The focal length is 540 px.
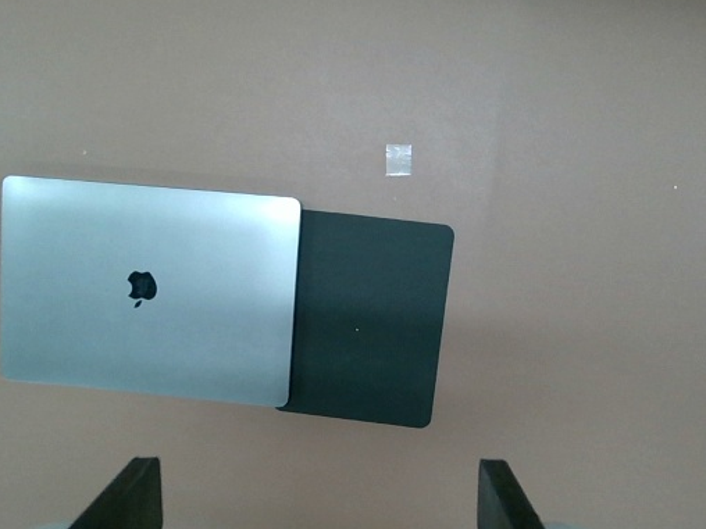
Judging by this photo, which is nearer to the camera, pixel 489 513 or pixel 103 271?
pixel 489 513

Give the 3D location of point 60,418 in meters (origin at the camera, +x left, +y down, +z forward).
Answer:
(0.313, 0.165, 0.571)

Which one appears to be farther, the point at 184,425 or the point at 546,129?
the point at 184,425

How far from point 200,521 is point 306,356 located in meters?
0.219

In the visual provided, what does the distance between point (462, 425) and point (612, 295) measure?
0.196 metres

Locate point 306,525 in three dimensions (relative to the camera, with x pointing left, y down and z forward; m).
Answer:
(0.049, 0.277, 0.566)

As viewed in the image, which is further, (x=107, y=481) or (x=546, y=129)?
(x=107, y=481)

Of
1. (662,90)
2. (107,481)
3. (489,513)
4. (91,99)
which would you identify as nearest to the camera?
(489,513)

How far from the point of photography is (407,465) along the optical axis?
552 mm

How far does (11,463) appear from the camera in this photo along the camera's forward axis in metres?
0.580

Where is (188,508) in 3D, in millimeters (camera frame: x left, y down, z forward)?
(176, 262, 572)

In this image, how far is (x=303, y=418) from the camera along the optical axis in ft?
1.817

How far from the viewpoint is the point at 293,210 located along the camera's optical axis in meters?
0.522

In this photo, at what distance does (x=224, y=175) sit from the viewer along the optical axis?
1.749ft

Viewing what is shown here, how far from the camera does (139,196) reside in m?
0.529

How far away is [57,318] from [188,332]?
0.450ft

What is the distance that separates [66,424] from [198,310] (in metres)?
0.200

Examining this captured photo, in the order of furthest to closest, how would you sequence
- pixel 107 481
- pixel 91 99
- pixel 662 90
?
pixel 107 481
pixel 91 99
pixel 662 90

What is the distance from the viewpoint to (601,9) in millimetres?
495

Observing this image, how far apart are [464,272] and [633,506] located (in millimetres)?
297

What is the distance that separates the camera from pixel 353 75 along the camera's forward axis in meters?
0.515

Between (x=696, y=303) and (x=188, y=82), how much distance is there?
0.540m

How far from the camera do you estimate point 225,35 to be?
1.702ft
